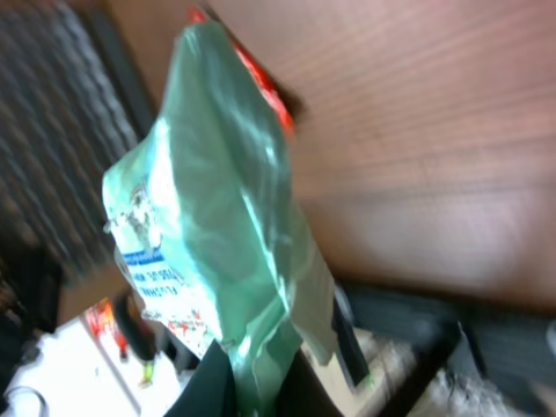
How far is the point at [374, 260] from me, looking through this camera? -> approx. 35.8cm
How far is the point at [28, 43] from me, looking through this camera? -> approx. 45.0cm
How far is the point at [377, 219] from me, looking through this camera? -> approx. 32.9cm
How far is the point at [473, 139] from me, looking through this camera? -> approx. 23.6cm
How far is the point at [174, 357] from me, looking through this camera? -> approx. 41.3cm
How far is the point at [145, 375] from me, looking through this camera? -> approx. 246.0cm
